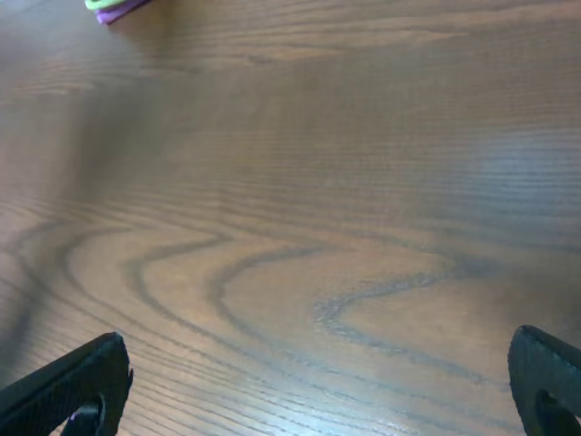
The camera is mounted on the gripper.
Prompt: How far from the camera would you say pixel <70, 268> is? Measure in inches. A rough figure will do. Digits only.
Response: 16

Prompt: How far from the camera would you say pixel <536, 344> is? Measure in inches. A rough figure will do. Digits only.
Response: 3

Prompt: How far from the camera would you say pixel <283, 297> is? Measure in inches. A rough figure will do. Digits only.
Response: 11

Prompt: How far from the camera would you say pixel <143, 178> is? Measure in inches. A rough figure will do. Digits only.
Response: 16

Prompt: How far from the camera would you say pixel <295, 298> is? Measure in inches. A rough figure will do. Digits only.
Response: 11

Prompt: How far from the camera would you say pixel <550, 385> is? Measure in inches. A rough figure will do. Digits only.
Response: 3

